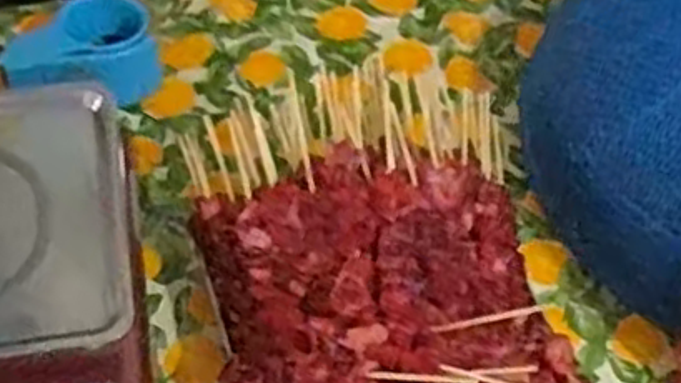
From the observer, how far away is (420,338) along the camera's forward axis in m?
0.66

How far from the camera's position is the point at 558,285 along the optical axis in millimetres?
816

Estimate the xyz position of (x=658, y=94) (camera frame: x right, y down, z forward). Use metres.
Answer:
(0.260, -0.078, 0.820)

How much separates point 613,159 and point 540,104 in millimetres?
105

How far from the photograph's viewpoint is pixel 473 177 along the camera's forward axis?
74.1cm

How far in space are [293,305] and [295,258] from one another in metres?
0.03

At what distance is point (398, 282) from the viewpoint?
2.190ft

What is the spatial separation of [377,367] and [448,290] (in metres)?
0.07

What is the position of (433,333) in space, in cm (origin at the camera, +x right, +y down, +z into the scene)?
(6.3, 9.5, 66.2)

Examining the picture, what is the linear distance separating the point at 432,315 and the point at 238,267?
0.15m

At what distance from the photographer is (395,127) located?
74.3 cm

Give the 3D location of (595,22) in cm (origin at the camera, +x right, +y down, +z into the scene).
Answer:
(22.2, -14.5, 88.3)

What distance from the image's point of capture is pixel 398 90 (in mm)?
802

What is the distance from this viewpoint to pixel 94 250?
69.5 cm

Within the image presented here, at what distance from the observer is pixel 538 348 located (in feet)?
2.30

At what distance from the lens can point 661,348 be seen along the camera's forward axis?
2.563 ft
